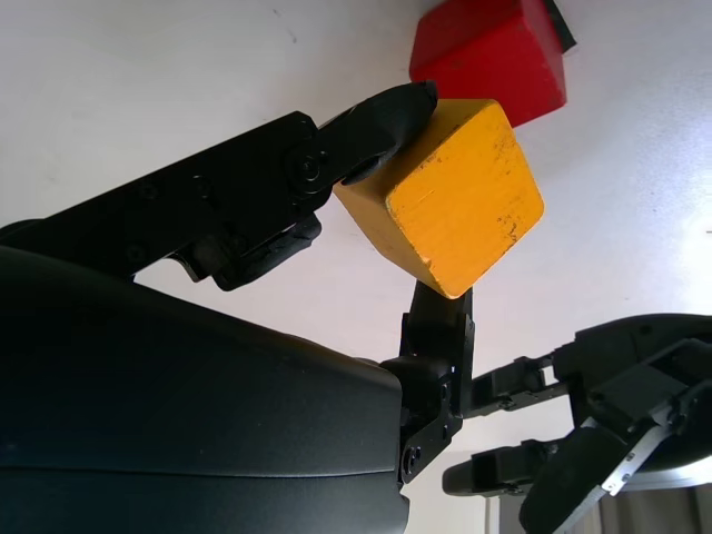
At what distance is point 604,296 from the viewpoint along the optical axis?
1.142 feet

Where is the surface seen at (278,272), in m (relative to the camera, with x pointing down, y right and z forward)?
(0.004, -0.085, 0.432)

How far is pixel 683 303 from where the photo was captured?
1.095 feet

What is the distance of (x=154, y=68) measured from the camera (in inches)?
10.13

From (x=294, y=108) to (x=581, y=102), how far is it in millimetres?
158

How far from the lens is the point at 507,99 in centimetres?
17.1

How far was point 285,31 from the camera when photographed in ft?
0.73

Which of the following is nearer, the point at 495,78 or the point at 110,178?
the point at 495,78

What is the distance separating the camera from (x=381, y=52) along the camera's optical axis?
0.723 ft

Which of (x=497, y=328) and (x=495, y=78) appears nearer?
(x=495, y=78)

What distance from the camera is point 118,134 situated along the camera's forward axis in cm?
31.2

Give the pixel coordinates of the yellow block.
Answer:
(461, 196)

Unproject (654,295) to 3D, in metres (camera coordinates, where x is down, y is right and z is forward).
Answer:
(0.021, 0.223, 0.333)

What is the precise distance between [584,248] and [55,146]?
0.41 metres

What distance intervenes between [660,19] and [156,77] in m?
0.26

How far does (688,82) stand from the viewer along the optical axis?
20.1cm

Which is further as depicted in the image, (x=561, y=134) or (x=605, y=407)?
(x=561, y=134)

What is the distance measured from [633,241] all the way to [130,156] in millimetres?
367
